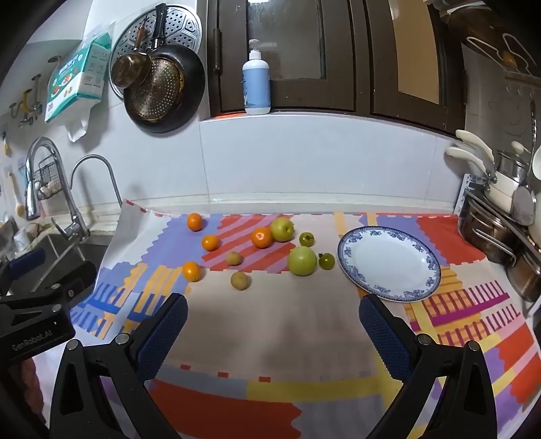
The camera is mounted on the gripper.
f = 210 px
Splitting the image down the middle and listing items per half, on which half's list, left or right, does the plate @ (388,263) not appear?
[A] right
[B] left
B

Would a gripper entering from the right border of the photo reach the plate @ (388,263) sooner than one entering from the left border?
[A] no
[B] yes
B

